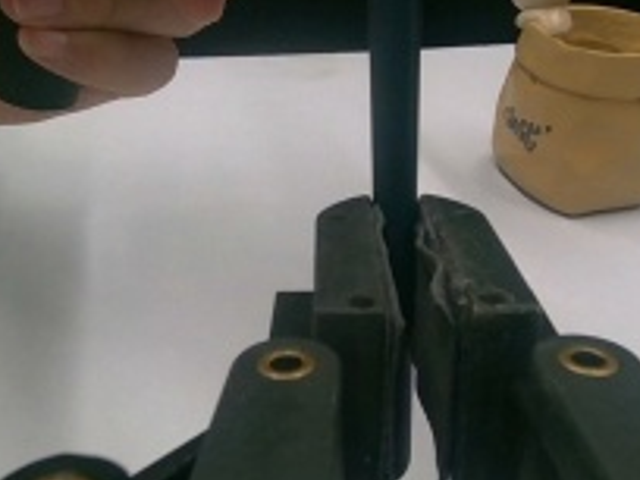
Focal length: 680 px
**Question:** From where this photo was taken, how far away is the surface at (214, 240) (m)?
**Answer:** 0.283 m.

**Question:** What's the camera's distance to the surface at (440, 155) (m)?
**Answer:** 0.357 m.

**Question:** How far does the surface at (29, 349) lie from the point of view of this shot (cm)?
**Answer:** 22.5 cm.

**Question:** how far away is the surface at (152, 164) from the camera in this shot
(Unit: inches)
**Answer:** 13.3 in.

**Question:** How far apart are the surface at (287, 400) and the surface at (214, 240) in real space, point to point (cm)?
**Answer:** 22.3 cm.

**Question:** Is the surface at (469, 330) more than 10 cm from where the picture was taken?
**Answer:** Nope.

